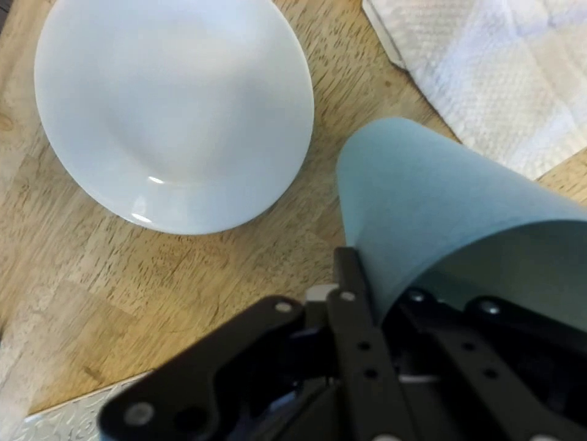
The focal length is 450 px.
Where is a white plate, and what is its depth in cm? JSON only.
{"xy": [178, 116], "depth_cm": 29.8}
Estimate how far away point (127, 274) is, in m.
0.36
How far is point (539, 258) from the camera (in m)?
0.16
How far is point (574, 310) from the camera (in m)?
0.15
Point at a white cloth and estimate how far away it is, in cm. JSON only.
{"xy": [532, 79], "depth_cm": 27.4}
